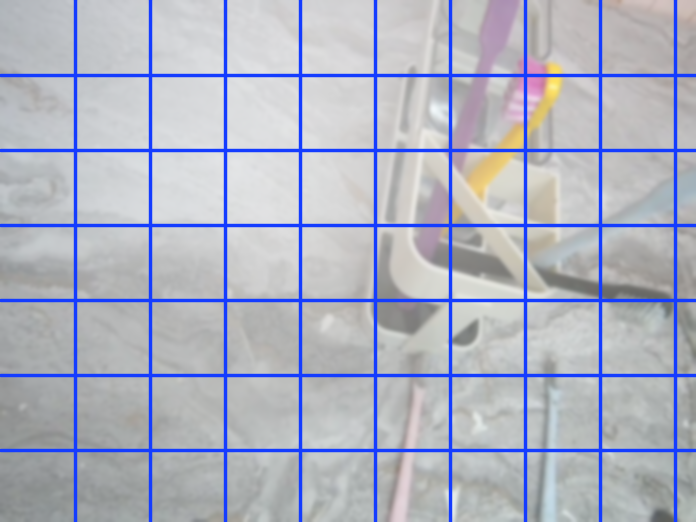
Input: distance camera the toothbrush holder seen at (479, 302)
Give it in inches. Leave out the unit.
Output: 8.2
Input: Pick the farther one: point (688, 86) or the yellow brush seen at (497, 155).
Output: point (688, 86)
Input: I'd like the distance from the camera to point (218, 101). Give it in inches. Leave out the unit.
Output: 13.9
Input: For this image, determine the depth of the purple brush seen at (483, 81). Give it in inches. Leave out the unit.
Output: 7.8
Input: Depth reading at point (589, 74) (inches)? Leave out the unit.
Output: 17.3
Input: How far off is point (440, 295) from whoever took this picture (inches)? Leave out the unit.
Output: 8.4
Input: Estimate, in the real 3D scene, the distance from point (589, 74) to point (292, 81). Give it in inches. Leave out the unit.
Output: 12.1
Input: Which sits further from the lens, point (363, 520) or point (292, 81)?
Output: point (292, 81)
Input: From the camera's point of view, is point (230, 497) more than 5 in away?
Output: Yes.
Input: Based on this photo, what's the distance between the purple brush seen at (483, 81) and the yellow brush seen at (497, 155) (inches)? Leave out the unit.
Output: 1.4
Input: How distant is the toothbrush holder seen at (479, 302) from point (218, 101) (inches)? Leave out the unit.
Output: 9.7
